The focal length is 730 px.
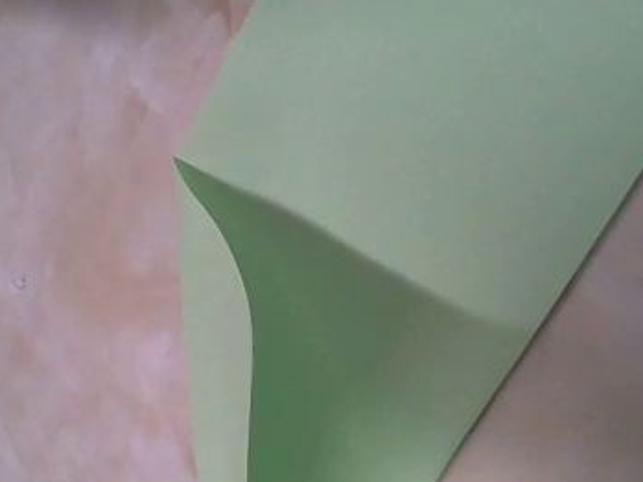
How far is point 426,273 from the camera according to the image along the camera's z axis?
0.457ft

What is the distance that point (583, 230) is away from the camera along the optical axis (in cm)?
12.2

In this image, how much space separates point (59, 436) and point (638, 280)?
6.55 inches

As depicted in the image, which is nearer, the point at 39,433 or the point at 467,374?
the point at 467,374

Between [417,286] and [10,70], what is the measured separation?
172mm

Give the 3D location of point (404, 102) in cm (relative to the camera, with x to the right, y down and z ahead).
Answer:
(1.6, -2.7, 14.7)

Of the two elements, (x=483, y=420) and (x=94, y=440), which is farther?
(x=94, y=440)

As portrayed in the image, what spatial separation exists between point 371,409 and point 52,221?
12.6cm

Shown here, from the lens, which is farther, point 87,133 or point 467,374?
point 87,133

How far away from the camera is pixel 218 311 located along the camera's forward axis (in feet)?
0.57

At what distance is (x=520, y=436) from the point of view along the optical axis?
0.12m

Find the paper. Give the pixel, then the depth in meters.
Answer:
[502, 81], 0.134 meters

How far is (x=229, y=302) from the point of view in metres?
0.17

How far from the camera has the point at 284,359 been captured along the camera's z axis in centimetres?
15.9

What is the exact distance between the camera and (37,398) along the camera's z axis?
217mm

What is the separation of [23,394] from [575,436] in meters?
0.17

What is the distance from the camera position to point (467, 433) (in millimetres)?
131

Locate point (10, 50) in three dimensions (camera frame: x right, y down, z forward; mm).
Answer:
(-103, -63, 244)
